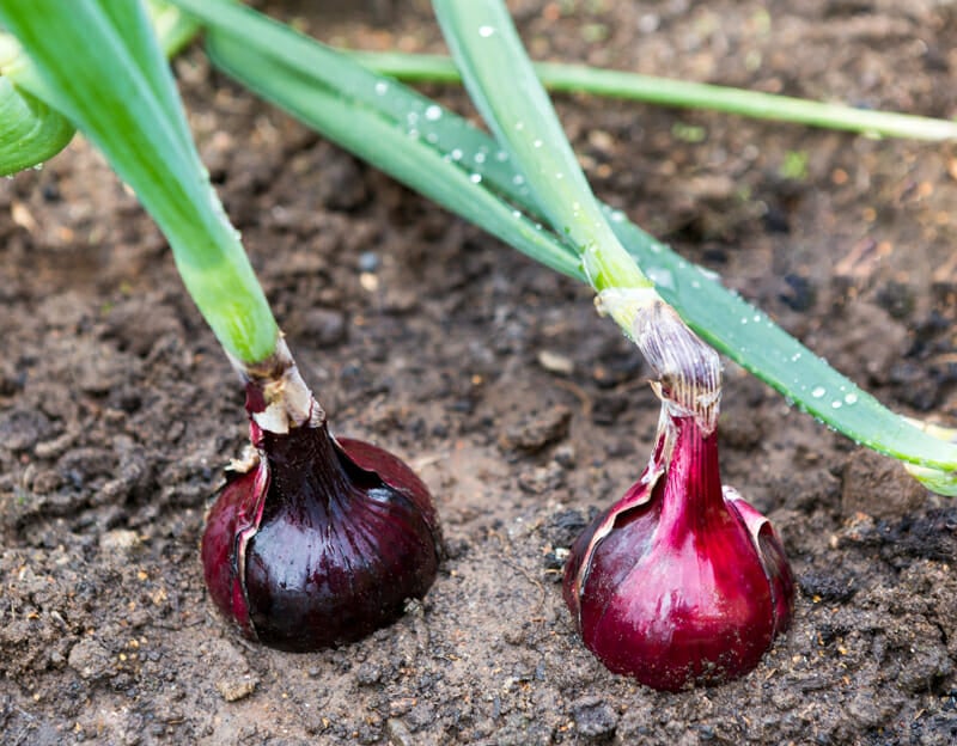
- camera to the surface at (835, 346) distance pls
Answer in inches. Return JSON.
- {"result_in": 24.9}
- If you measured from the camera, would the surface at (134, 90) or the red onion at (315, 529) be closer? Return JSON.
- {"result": "surface at (134, 90)"}
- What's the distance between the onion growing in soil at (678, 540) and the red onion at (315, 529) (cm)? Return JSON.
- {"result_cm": 10.8}
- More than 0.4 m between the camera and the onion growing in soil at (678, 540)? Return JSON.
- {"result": true}
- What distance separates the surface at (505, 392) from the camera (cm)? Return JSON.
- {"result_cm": 62.7}
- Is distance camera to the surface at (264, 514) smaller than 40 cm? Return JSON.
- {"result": false}
